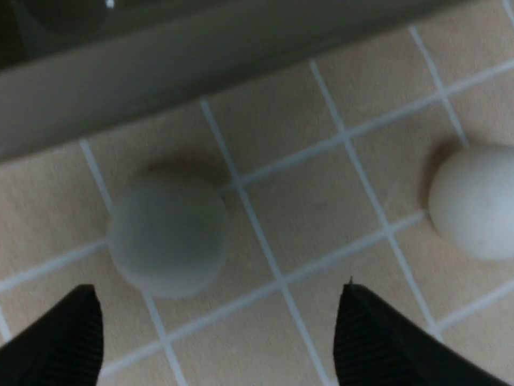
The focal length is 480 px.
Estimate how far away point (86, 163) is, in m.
0.180
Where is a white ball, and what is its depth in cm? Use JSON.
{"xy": [490, 191], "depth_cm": 16.8}
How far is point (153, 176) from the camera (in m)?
0.160
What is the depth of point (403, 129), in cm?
20.2
